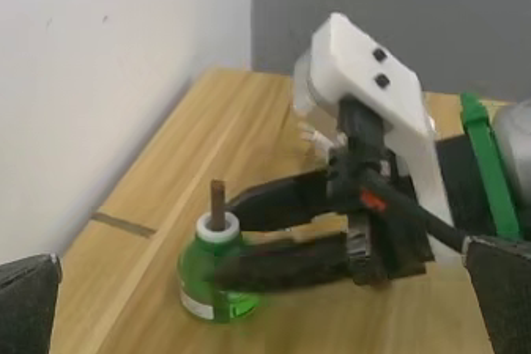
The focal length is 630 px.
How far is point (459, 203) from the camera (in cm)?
24.8
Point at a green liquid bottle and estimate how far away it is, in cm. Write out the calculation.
Pixel: (202, 298)
Endpoints: (199, 219), (225, 321)
Span in the image = √((225 − 199)² + (321 − 219)²) = 105 px
True span ≈ 5.4 cm
Depth = focal length × true span ÷ span in the image = 630 × 5.4 ÷ 105 = 32.4 cm
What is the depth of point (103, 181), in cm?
43.0
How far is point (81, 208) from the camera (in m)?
0.407
